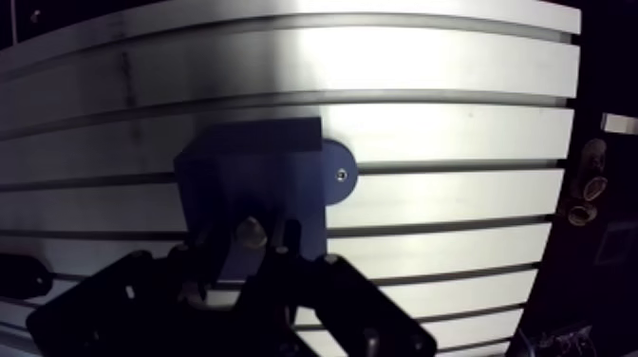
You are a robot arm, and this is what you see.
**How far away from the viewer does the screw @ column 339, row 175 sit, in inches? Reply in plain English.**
The screw @ column 339, row 175 lies at roughly 9.3 inches from the camera.

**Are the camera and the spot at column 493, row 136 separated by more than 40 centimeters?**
no

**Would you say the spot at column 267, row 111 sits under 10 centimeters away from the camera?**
no

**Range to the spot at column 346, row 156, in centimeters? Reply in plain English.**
The range from the camera to the spot at column 346, row 156 is 22.9 centimeters.

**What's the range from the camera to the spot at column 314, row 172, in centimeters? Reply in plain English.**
In this image, the depth of the spot at column 314, row 172 is roughly 16.9 centimeters.

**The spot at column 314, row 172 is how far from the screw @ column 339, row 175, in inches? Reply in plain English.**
The real-world distance between the screw @ column 339, row 175 and the spot at column 314, row 172 is approximately 2.7 inches.

